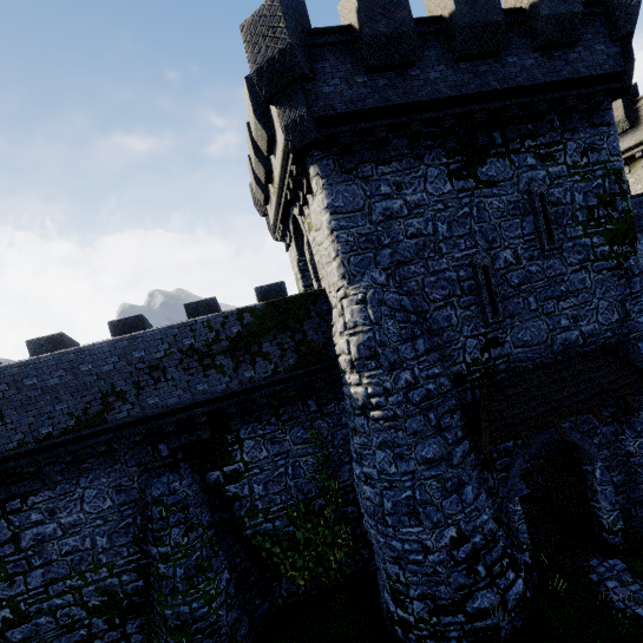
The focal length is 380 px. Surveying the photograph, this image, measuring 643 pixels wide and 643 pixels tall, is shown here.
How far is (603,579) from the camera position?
1023cm

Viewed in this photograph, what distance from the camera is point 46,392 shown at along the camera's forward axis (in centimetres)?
1131

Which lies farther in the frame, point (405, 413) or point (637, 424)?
point (637, 424)

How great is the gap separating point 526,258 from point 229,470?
11564 millimetres

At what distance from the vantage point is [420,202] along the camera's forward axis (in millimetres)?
10629

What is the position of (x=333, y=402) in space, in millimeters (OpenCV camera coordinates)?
(433, 2904, 13192)

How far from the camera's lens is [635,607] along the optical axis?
9.25 meters

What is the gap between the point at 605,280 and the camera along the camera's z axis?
38.0 feet

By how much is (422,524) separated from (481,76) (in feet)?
39.7

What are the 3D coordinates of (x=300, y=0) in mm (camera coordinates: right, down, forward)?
(-505, -7940, 9854)

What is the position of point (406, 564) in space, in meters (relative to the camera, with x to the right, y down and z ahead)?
(2.28, 6.52, 9.68)

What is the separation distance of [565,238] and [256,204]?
1406 centimetres

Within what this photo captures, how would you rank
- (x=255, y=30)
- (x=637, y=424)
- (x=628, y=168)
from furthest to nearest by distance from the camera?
1. (x=628, y=168)
2. (x=637, y=424)
3. (x=255, y=30)

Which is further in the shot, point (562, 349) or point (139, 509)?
point (139, 509)

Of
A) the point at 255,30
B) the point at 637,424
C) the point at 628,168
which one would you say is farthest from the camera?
the point at 628,168

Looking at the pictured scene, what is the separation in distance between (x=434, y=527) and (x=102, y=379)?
10.4m

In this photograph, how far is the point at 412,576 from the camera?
377 inches

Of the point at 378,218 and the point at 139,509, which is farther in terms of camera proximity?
the point at 139,509

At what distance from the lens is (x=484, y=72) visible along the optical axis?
1053 cm

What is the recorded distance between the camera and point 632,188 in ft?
70.0

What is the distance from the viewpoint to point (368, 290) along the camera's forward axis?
33.1ft

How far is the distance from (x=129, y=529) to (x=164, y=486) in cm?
210

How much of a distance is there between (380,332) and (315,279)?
4.35m
